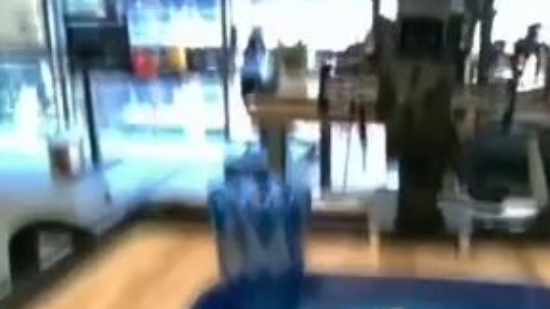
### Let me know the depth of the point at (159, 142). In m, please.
4.07 m, roughly.

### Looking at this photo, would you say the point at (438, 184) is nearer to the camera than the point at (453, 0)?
no

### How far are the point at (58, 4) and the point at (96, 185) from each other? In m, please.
That's roughly 1.22 m.

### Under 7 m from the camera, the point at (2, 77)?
yes

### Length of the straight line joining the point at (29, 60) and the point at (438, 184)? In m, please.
It's about 3.96 m.

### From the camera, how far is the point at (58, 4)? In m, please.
About 4.09 m from the camera.

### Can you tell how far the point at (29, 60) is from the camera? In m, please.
Somewhere near 4.21 m.

